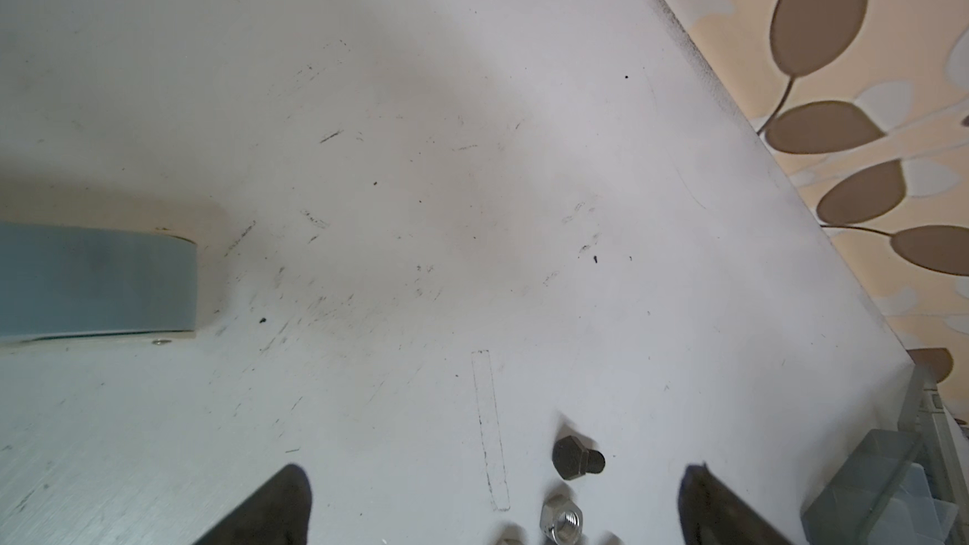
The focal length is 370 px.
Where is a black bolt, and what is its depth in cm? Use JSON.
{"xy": [577, 460], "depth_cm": 23.1}
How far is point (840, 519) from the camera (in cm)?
34.6
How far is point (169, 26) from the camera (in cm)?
17.7
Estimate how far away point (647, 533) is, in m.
0.271
